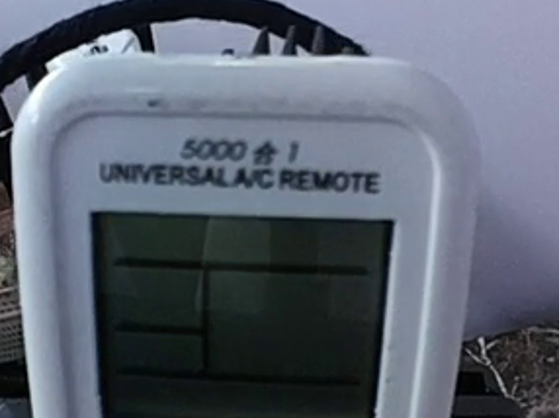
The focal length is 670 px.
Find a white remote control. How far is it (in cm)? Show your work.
Pixel: (245, 227)
Endpoints: (28, 360), (458, 360)
Apparent size = 458 - 28 = 430 px
Actual size: about 5.0 cm
Depth = focal length * actual size / apparent size = 670 * 5.0 / 430 = 7.8 cm
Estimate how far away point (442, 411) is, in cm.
7.3
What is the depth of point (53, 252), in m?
0.07
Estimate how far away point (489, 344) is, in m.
0.68
